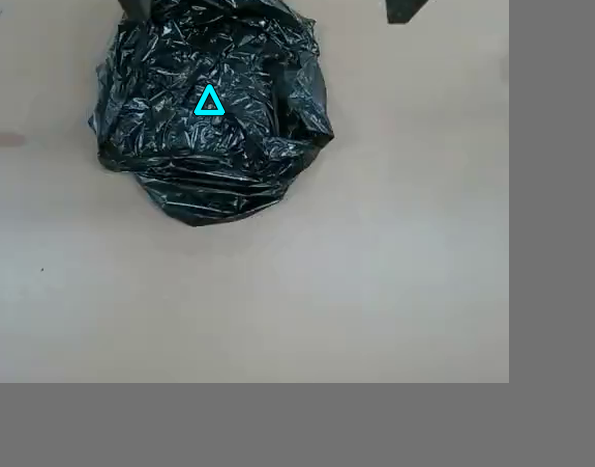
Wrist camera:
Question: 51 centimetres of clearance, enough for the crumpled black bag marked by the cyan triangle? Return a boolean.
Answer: true

